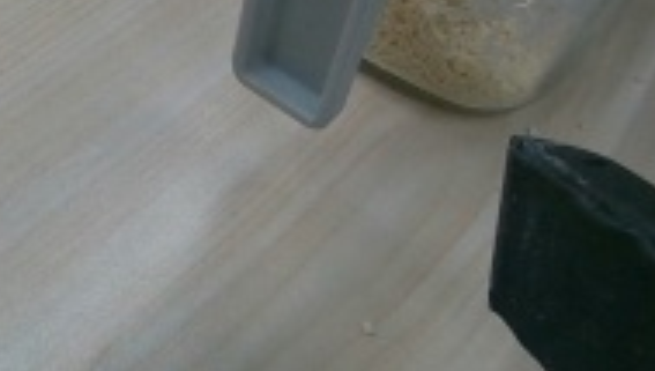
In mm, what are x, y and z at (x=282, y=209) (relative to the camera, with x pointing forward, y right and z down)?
(157, -10, 5)

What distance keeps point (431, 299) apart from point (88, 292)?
66 mm

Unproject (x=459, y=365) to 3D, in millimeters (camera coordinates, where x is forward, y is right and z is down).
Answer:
(146, 23, 32)

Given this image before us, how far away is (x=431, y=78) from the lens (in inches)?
6.69

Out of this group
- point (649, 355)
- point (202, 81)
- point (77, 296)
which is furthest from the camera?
point (202, 81)

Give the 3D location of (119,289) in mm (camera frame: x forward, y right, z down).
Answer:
(140, -39, 20)

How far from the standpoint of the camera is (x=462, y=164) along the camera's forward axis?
173 mm

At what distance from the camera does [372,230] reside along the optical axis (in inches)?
6.24

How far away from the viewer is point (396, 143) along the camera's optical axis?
17.2 cm

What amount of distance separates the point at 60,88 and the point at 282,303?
0.070m

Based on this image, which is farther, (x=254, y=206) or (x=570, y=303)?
(x=254, y=206)

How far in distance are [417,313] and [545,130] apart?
59 millimetres

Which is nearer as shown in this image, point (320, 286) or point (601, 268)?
point (601, 268)

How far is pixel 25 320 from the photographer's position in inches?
5.21

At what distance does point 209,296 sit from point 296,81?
0.143 feet

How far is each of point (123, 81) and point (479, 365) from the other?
0.310 feet

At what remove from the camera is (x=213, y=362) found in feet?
0.447

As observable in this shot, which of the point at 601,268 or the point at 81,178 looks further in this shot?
the point at 81,178

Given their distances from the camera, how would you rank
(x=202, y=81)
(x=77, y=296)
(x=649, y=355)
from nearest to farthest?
(x=649, y=355) → (x=77, y=296) → (x=202, y=81)

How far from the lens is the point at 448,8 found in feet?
0.509

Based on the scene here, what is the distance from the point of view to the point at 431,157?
172 mm

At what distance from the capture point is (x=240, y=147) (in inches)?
6.44

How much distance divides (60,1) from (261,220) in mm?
78
